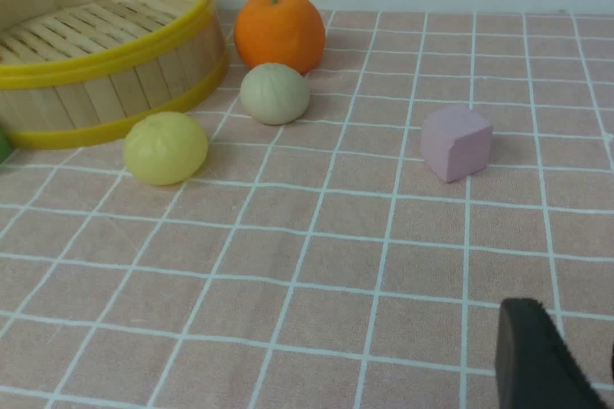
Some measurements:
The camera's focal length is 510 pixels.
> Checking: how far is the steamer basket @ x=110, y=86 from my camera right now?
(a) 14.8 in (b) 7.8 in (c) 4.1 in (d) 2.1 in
(a)
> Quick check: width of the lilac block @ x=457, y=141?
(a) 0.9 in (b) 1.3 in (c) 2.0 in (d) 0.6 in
(c)
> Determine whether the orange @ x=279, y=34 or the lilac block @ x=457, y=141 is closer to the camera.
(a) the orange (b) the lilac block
(b)
